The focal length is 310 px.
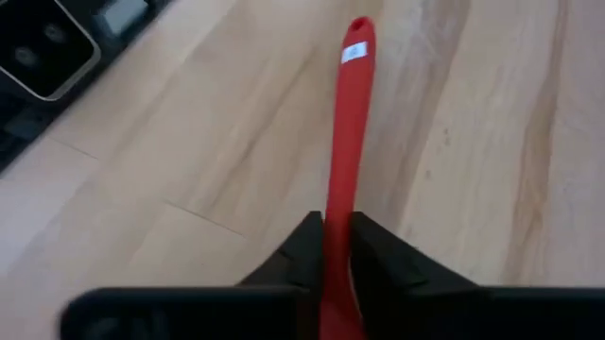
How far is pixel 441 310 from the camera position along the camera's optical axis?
1.83 inches

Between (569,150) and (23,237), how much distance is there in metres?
0.202

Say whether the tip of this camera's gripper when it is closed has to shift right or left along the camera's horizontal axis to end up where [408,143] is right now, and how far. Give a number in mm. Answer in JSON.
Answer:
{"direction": "right", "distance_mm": 29}

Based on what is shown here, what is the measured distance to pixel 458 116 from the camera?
0.121 metres

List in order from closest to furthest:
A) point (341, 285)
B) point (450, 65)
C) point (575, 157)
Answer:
point (341, 285), point (575, 157), point (450, 65)

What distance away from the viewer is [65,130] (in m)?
0.134

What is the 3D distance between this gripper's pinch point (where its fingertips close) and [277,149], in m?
0.036

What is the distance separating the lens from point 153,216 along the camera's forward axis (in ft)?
0.369

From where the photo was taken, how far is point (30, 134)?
0.134 metres

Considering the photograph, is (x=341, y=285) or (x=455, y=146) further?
(x=455, y=146)

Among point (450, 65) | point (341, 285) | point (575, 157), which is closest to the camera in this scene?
point (341, 285)

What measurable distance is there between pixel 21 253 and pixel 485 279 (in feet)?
0.519

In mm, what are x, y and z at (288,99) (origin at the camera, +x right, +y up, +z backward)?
(-7, 31, -131)

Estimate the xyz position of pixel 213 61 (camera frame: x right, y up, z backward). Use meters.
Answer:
(-0.043, 0.052, -0.145)

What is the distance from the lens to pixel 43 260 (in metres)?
0.109

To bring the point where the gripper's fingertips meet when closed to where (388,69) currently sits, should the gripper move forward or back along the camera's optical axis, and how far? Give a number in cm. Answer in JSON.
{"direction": "forward", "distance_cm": 2.5}

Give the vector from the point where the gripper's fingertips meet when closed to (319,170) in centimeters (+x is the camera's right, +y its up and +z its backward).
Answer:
(-0.5, 1.9, -0.6)

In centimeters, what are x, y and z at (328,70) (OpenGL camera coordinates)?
(1.1, 4.5, -13.7)

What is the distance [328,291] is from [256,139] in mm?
64

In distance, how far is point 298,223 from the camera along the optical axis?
107mm

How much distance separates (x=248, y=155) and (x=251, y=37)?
6.6 cm

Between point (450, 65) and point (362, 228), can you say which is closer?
point (362, 228)

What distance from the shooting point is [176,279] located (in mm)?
102

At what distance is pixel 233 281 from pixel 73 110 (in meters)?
0.111

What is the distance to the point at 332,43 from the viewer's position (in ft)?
0.471

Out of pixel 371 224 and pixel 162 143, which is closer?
pixel 371 224

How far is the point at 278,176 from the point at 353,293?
0.049m
